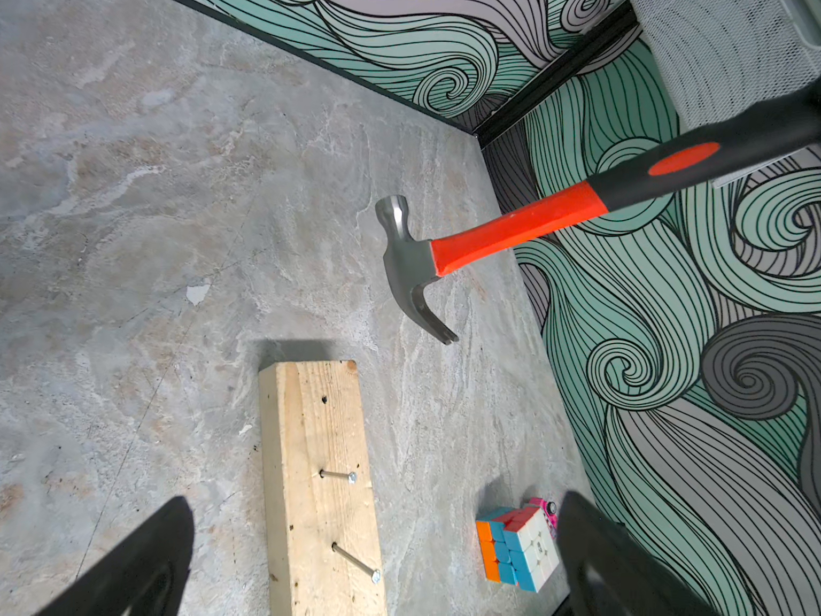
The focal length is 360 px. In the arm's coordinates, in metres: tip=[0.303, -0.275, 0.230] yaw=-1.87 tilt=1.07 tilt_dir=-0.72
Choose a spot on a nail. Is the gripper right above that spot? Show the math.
Nail: at (372, 572)
Spot straight below the gripper: (188, 497)
Error right in the image ≈ 0.120 m
Error up in the image ≈ -0.046 m
Image right, in the arm's axes = (cos(yaw), sin(yaw)) = (cos(-1.87), sin(-1.87)) = (-0.295, -0.956)
Image up, in the arm's axes = (-sin(yaw), cos(yaw)) = (0.956, -0.295)
Move = error right * image right + error up * image up = 0.120 * (-0.295, -0.956) + (-0.046) * (0.956, -0.295) = (-0.079, -0.101) m
Target = tip + move = (0.303, -0.275) + (-0.079, -0.101) = (0.224, -0.376) m
Length of the move = sqrt((-0.079)^2 + (-0.101)^2) = 0.128 m
Lined up (within 0.02 m)? 0.128 >= 0.02, so no
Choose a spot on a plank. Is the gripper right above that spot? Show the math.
Plank: at (311, 409)
Spot straight below the gripper: (188, 497)
Error right in the image ≈ 0.070 m
Error up in the image ≈ 0.058 m
Image right, in the arm's axes = (cos(yaw), sin(yaw)) = (cos(-1.87), sin(-1.87)) = (-0.295, -0.956)
Image up, in the arm's axes = (-sin(yaw), cos(yaw)) = (0.956, -0.295)
Move = error right * image right + error up * image up = 0.070 * (-0.295, -0.956) + 0.058 * (0.956, -0.295) = (0.035, -0.084) m
Target = tip + move = (0.303, -0.275) + (0.035, -0.084) = (0.338, -0.359) m
Length of the move = sqrt(0.035^2 + (-0.084)^2) = 0.091 m
Lined up (within 0.02 m)? 0.091 >= 0.02, so no
